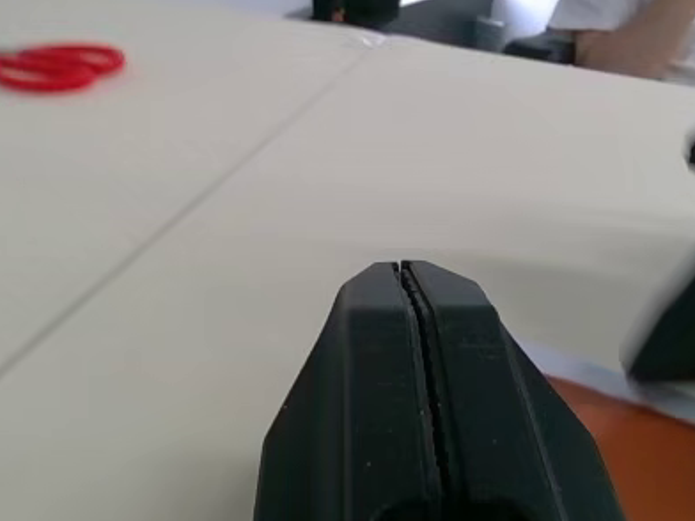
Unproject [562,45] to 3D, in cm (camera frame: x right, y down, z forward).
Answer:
(29.9, -29.9, 95.4)

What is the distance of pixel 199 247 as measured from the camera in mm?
303

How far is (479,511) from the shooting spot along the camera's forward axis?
58mm

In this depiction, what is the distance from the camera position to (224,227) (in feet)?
1.044

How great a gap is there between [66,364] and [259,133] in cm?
22.2

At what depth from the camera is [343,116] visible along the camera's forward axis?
1.512 ft

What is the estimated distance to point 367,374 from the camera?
6.7 centimetres

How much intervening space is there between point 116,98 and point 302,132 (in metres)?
0.128

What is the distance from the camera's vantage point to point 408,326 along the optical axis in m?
0.074

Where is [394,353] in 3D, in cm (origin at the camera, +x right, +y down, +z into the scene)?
(0.5, 0.9, 7.0)

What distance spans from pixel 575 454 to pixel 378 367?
0.019 metres

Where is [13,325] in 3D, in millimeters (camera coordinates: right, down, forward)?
(-118, 23, 246)

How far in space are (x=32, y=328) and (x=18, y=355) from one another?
0.049 feet

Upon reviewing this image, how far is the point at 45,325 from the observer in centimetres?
24.8

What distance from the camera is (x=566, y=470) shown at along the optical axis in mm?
62

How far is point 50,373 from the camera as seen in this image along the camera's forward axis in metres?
0.228
